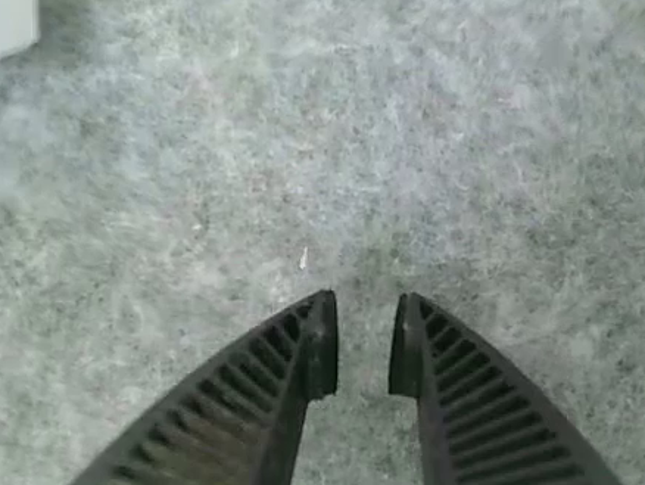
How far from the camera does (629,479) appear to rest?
0.449 feet

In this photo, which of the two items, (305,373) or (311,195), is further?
(311,195)

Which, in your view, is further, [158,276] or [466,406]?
[158,276]

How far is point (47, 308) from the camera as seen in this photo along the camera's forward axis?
0.143 meters

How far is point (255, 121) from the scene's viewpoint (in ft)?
0.474

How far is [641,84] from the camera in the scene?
5.54 inches

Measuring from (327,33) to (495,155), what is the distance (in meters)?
0.046

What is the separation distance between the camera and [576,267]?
13.8 cm

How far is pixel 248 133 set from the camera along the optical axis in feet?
0.474

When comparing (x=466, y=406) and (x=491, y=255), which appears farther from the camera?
(x=491, y=255)

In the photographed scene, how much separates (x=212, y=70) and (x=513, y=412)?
9.4cm

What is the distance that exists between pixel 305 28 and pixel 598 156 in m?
0.070

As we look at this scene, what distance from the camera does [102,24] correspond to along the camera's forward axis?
14.7cm

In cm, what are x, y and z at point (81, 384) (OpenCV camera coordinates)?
(-4.9, 2.9, 14.3)

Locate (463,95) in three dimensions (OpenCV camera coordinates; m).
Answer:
(0.031, -0.032, 0.142)

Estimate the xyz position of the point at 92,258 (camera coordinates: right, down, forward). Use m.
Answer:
(-0.048, 0.003, 0.144)

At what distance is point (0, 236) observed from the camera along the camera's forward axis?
0.473 ft

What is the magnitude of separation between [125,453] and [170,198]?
0.065 meters

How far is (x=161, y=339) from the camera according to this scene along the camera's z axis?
5.61 inches

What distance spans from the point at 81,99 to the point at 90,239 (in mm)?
30
